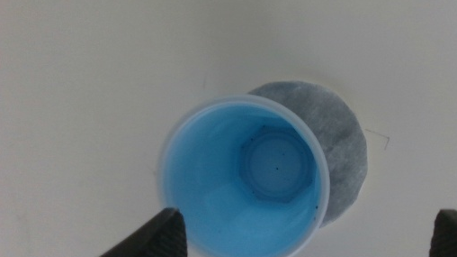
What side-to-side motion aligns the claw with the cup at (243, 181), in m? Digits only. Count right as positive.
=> -0.033
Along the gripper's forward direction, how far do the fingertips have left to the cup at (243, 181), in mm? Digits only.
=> 116
